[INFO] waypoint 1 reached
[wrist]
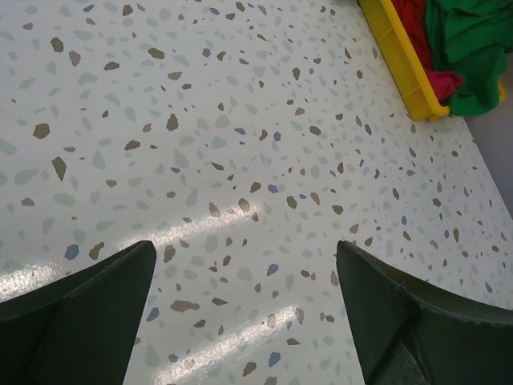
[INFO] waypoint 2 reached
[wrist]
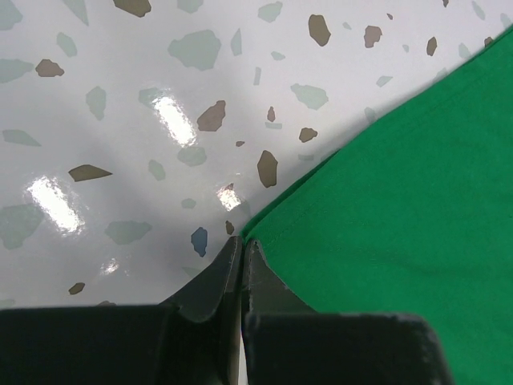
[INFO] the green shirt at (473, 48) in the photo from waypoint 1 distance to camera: 0.518 meters
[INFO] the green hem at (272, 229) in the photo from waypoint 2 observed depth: 0.180 meters
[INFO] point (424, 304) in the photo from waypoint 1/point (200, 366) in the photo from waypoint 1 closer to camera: Point (424, 304) in the photo from waypoint 1
